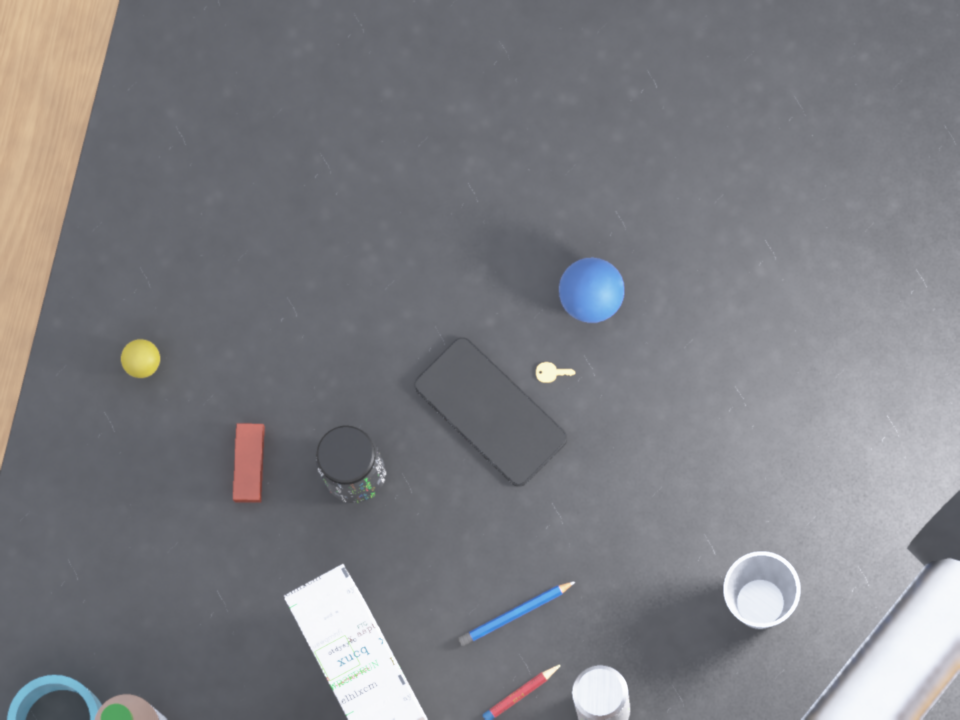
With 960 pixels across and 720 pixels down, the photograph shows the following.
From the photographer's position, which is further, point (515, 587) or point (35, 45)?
point (35, 45)

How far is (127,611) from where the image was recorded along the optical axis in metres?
3.475

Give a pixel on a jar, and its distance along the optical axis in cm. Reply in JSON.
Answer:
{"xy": [350, 464], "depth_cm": 339.0}

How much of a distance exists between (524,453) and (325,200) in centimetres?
34.4

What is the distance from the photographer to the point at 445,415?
11.461ft

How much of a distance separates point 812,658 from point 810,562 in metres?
0.098

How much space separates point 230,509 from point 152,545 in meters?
0.088

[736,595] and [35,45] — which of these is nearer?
[736,595]

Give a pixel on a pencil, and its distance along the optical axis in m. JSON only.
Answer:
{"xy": [519, 694], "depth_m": 3.422}

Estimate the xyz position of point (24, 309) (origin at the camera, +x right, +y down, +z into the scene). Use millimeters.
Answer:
(-560, -62, 4190)

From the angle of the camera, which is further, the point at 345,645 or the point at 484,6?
the point at 484,6

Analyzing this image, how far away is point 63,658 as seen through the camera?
3.468m

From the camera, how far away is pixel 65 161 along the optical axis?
166.58 inches

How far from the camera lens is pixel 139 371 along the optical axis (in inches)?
137.79

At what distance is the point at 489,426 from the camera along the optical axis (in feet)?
11.443

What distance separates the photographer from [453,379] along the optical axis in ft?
11.488

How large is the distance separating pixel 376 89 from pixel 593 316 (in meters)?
0.349

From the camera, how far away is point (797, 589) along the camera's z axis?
3.352 metres

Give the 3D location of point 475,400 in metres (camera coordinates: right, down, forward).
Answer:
(-0.005, 0.042, 3.495)
